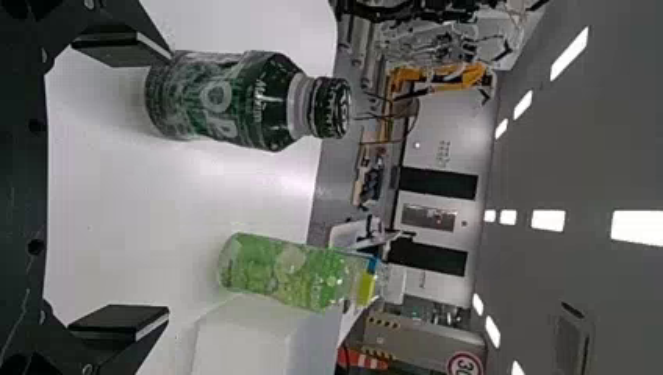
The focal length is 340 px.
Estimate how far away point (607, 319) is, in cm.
309.0
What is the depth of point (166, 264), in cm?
26.9
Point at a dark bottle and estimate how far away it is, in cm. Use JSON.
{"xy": [240, 99], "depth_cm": 19.5}
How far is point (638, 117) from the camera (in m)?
3.12
